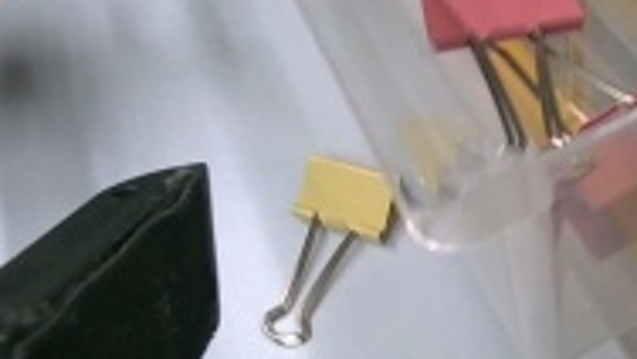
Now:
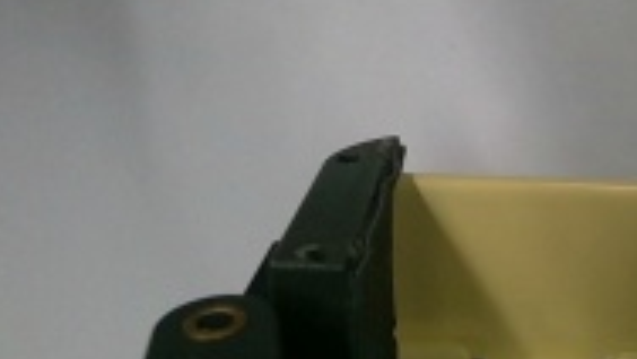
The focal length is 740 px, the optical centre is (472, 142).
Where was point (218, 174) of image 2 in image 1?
hidden
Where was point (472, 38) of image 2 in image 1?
[241, 178]
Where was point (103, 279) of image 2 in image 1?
hidden
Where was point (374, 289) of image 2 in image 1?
on the gripper
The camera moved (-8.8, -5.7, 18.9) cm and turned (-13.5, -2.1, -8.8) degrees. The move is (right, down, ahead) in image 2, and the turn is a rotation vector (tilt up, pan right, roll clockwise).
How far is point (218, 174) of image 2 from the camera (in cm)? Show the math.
Match in image 1: hidden, so can't triangulate
Estimated depth ≈ 13.3 cm
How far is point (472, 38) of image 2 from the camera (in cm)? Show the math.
Match in image 1: (241, 178)
Lens distortion: small
Without the rotation = (241, 178) rotated by (13.5, 2.1, 8.8) degrees = (276, -31)
Shift in x = 276 − 472 = -196 px
Pixels from centre = 276 − 472 = -196 px
Depth = (focal length × move right − pixels from centre × move ahead) ÷ shift = (740 × (-8.8) − (-196) × 18.9) ÷ (-196) = (-6512 − (-3704.4)) ÷ (-196) = -2807.6 ÷ (-196) = 14.3 cm
